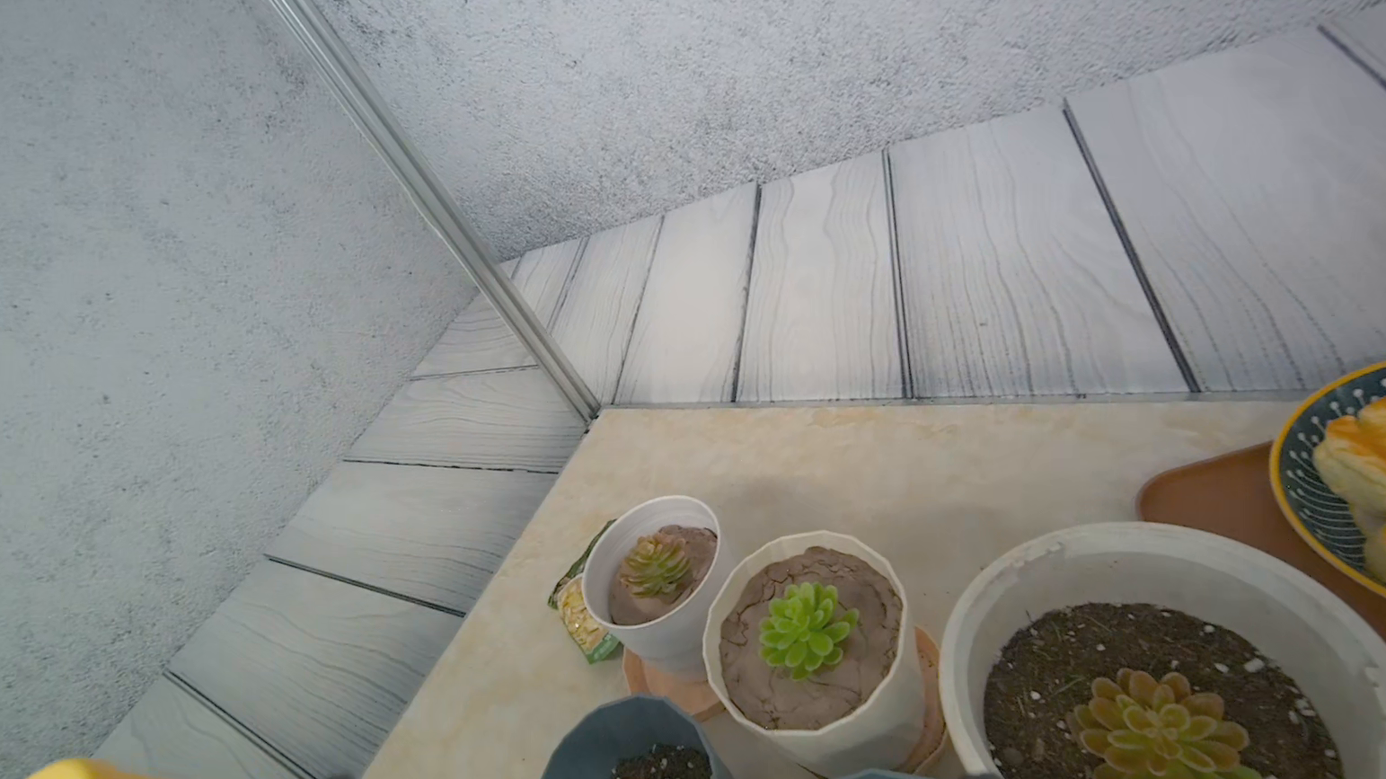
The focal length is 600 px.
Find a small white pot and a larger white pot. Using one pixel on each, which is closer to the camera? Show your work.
Small white pot: at (662, 640), depth ≈ 47.7 cm
Larger white pot: at (1183, 569), depth ≈ 30.3 cm
Comparison: 30.3 < 47.7
Closer to the camera: larger white pot
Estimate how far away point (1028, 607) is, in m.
0.339
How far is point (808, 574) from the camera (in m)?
0.429
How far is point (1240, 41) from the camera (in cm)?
36.9
